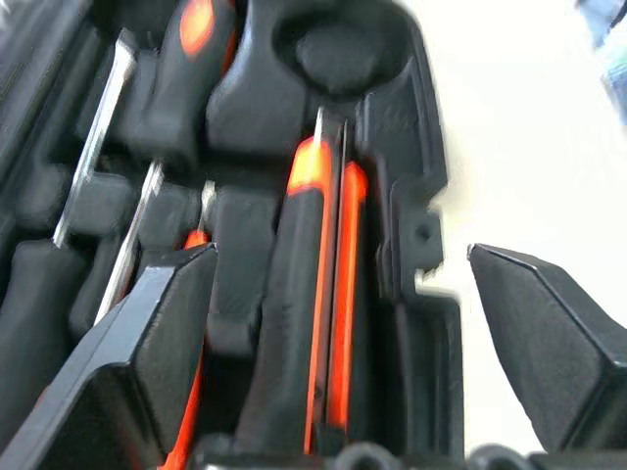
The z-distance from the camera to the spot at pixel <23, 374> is 98 mm.
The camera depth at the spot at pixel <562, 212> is 162 mm.
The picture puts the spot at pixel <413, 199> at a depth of 125 mm.
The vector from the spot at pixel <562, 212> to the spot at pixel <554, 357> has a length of 117 mm.
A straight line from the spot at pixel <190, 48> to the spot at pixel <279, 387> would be 126 mm long.
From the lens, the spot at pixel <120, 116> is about 142 mm away.
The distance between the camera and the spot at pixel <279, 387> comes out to 94 mm.
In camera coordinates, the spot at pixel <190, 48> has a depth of 146 mm.
